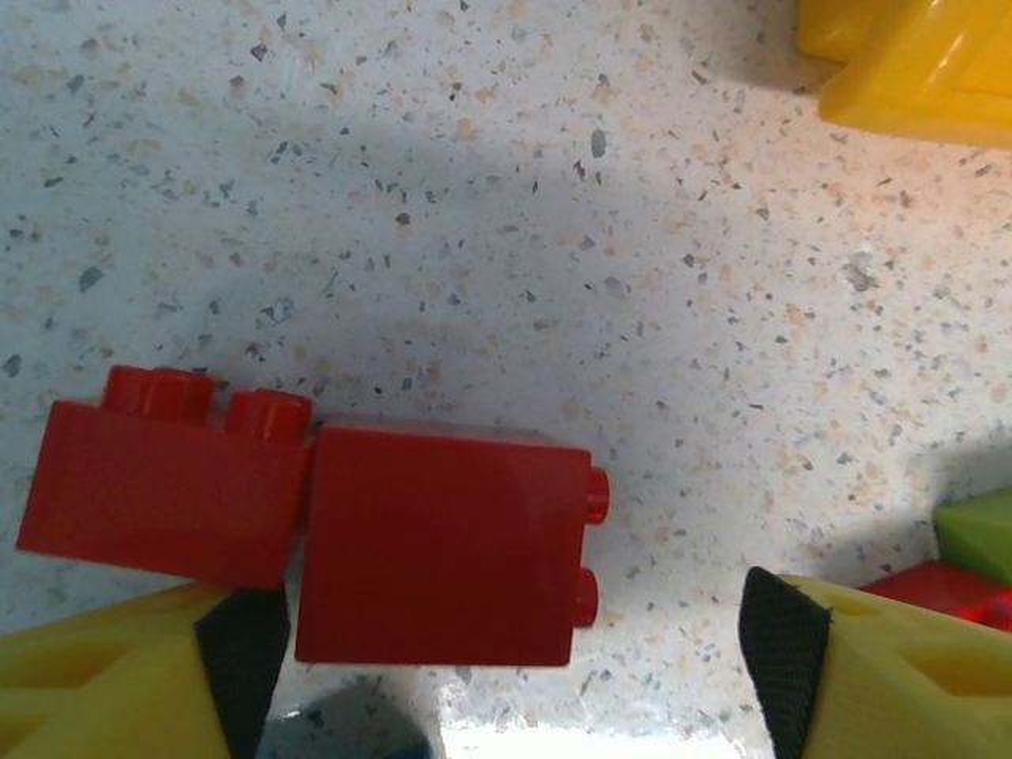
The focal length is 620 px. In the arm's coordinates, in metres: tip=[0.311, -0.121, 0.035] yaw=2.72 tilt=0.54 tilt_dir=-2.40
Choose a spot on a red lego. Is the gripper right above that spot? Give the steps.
Red lego: at (440, 546)
Going straight down, the gripper lands at: (514, 604)
Gap right in the picture ≈ -0.012 m
Gap up in the picture ≈ 0.011 m
Picture right, in the arm's axes = (cos(yaw), sin(yaw)) = (cos(2.72), sin(2.72)) = (-0.912, 0.409)
Picture up, in the arm's axes = (-sin(yaw), cos(yaw)) = (-0.409, -0.912)
Move = gap right × picture right + gap up × picture up = -0.012 × (-0.912, 0.409) + 0.011 × (-0.409, -0.912) = (0.006, -0.015) m
Goal = tip + move = (0.311, -0.121) + (0.006, -0.015) = (0.317, -0.136) m
Distance to move = √(0.006² + (-0.015)²) = 0.016 m
Lined up (within 0.02 m)? 0.016 < 0.02, so yes
